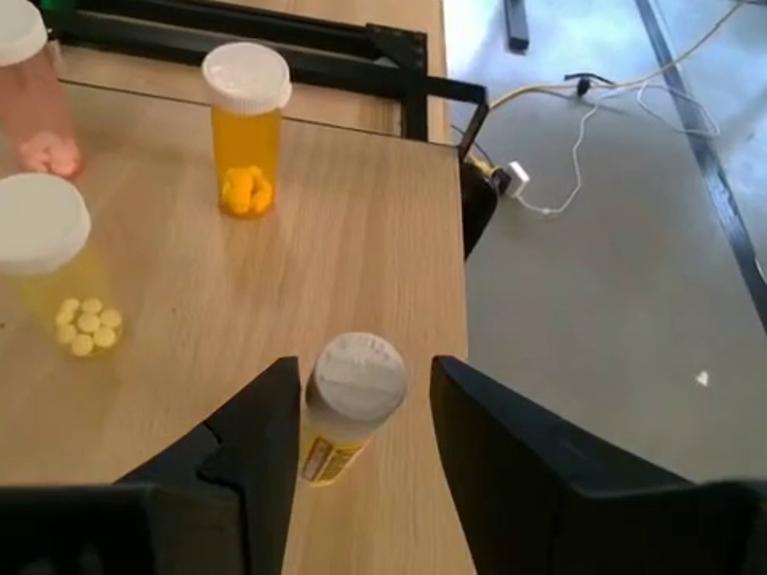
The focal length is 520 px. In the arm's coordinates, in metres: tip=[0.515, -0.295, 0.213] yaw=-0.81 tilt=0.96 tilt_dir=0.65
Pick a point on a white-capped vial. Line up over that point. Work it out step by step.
White-capped vial: at (347, 409)
Spot straight below the gripper: (375, 376)
Offset right in the image ≈ -0.006 m
Offset up in the image ≈ -0.008 m
Image right, in the arm's axes = (cos(yaw), sin(yaw)) = (cos(-0.81), sin(-0.81)) = (0.689, -0.724)
Image up, in the arm's axes = (-sin(yaw), cos(yaw)) = (0.724, 0.689)
Move = offset right × image right + offset up × image up = -0.006 × (0.689, -0.724) + (-0.008) × (0.724, 0.689) = (-0.010, -0.001) m
Target = tip + move = (0.515, -0.295) + (-0.010, -0.001) = (0.505, -0.296) m
Length of the move = √((-0.010)² + (-0.001)²) = 0.010 m
Already lined up (within 0.02 m)? 0.010 < 0.02, so yes
